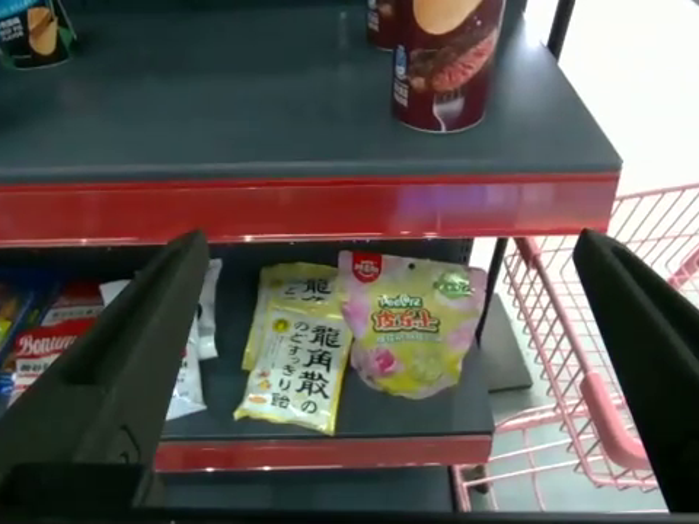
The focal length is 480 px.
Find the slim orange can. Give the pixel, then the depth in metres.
I don't see the slim orange can anywhere in the frame.
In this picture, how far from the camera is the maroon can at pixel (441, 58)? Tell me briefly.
0.284 m, roughly.
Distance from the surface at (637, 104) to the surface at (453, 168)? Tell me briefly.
Estimated: 2.536 m.
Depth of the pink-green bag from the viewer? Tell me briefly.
About 0.564 m from the camera.
